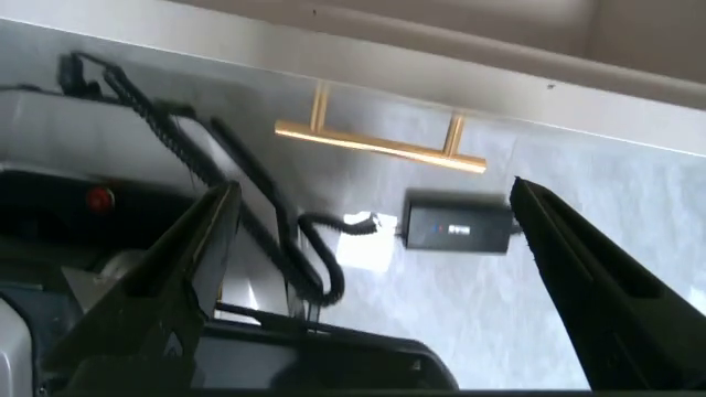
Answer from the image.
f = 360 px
Would you say pixel column 266, row 238 sits under 10 inches away from the camera? Return a boolean.
false
